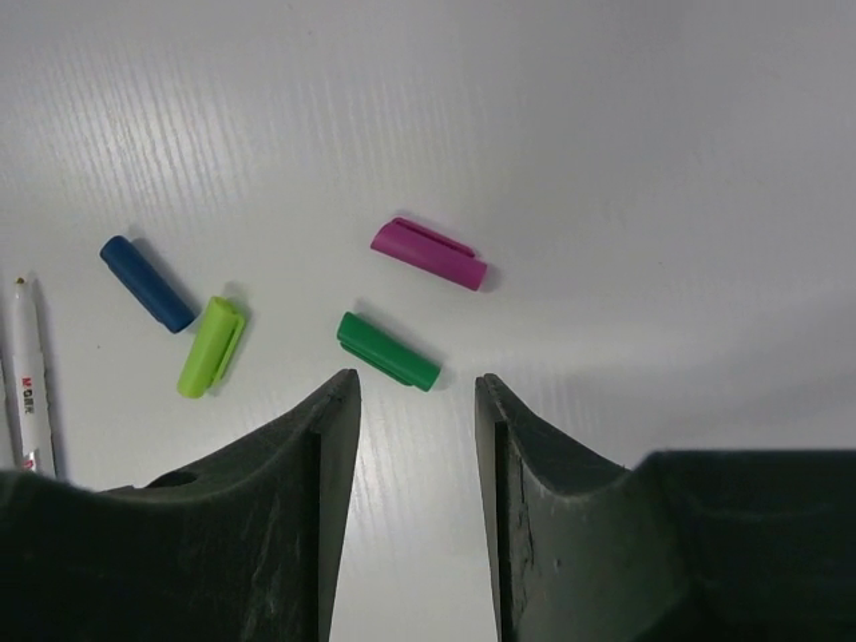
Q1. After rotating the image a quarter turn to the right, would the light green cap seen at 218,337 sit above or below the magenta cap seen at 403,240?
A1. above

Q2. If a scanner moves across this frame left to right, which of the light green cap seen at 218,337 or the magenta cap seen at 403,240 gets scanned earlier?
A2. the light green cap

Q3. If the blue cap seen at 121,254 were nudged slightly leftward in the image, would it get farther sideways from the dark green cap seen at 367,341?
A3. yes

